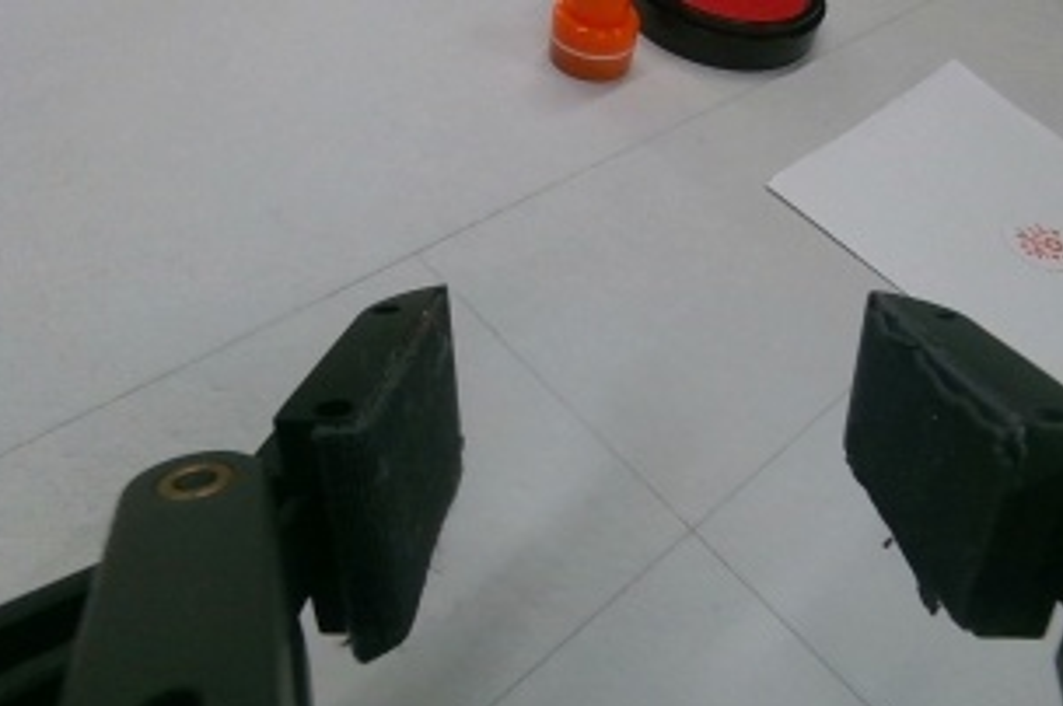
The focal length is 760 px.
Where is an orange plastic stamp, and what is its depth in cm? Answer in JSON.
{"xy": [606, 36], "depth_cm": 22.1}
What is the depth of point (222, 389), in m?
0.151
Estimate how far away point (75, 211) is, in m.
0.170
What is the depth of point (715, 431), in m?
0.165
